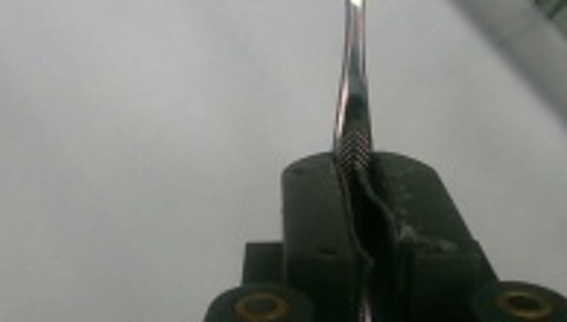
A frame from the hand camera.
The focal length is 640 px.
Please tell me the depth of the surface at (115,62) as seen from the camera. Report lengths in m.
Answer:
0.15 m
In this picture, how far from the camera is the surface at (203,4)? Report lengths in m.
Answer:
0.15 m
Quick one: depth of the surface at (27,300)? Report lengths in m.
Answer:
0.15 m
Roughly how far is the surface at (398,45) from the surface at (203,4) in the actual scene? Report lengths in m.
Answer:
0.05 m
The surface at (156,153) to the surface at (27,300), how far? Report lengths in m.
Answer:
0.05 m
